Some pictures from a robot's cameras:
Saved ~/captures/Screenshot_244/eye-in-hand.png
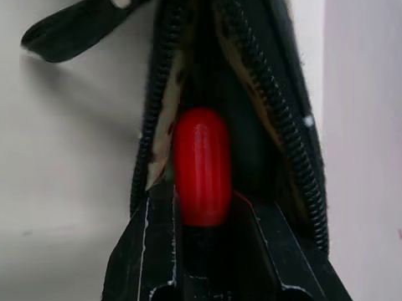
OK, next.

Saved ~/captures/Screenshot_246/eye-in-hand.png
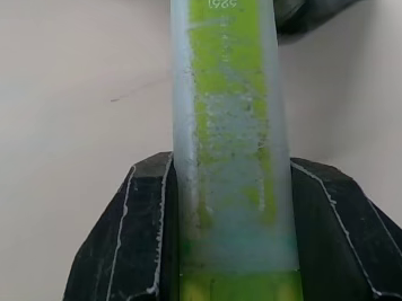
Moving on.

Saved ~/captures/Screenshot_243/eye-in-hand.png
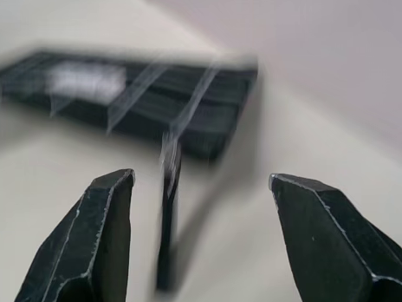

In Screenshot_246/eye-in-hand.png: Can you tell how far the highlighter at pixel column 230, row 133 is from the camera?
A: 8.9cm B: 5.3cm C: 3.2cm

A

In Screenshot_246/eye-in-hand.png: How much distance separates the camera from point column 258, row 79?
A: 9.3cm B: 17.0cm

A

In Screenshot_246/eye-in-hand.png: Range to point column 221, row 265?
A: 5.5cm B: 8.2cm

B

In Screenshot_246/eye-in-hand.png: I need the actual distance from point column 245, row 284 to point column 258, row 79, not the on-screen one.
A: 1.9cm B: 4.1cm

B

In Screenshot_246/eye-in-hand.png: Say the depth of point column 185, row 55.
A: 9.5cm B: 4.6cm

A

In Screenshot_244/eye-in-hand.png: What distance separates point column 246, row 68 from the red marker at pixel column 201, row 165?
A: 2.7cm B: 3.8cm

A

